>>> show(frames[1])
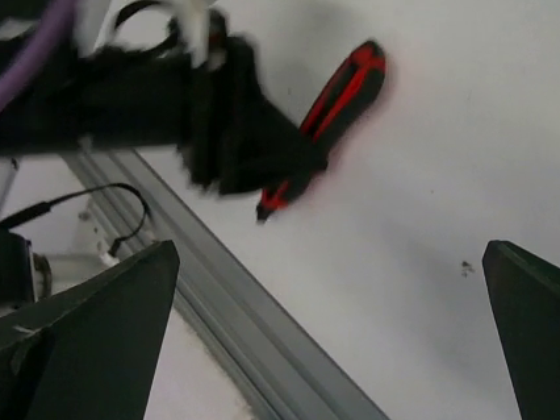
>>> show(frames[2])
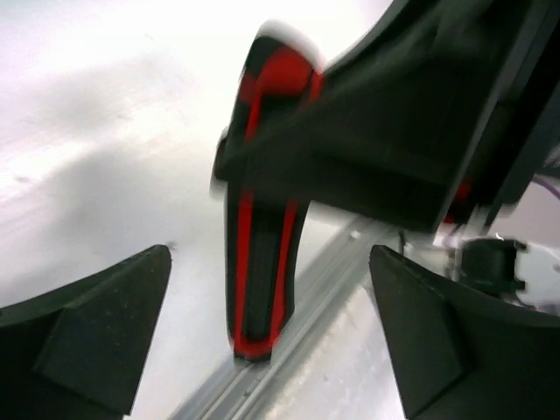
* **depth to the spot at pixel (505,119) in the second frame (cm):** 10.9
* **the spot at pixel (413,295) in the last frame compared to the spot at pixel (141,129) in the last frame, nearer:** spot at pixel (413,295) in the last frame
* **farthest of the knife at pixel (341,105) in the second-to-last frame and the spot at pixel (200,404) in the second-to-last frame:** spot at pixel (200,404) in the second-to-last frame
